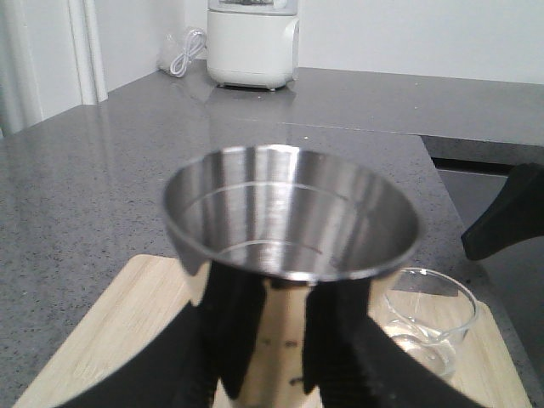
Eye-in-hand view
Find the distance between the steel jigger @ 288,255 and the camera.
approx. 128 mm
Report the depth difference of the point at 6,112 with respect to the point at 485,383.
approx. 383 mm
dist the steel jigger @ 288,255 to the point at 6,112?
approx. 658 mm
